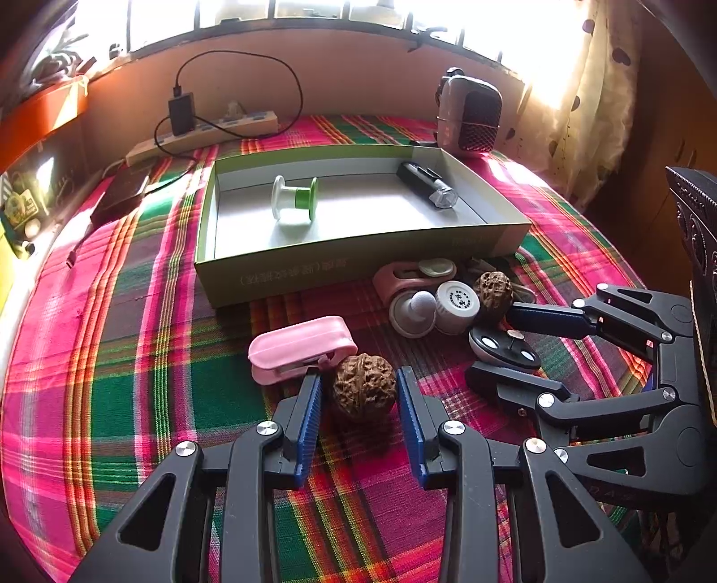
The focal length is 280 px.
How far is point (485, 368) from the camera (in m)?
0.121
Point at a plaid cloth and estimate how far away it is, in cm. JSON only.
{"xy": [135, 359], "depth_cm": 11.8}
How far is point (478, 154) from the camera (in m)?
0.364
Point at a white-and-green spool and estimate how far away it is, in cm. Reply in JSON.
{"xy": [294, 197], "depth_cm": 18.7}
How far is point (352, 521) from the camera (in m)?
0.089
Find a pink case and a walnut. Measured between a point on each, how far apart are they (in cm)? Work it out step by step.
Pink case: at (300, 348), depth ≈ 11.4 cm
Walnut: at (364, 388), depth ≈ 10.6 cm
Gap across the image ≈ 3.0 cm
Depth gap = 11.4 - 10.6 = 0.8 cm
Total distance = sqrt(gap across the image^2 + depth gap^2) = sqrt(3.0^2 + 0.8^2) = 3.1 cm
